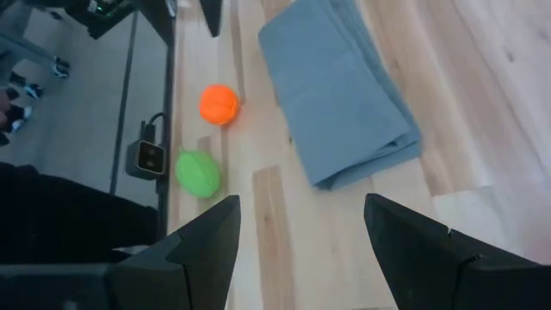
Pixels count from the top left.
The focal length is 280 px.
Prompt: What's farther from the viewpoint: the grey cloth at (350, 121) or the bright green toy?
Response: The bright green toy

Prompt: Edge to edge, how wide is the bright green toy, in cm? Round it.
Response: 5 centimetres

Prompt: Give the 3D distance separating the grey cloth at (350, 121) and the bright green toy at (198, 172). Measure in cm. Round it.
Response: 18 centimetres

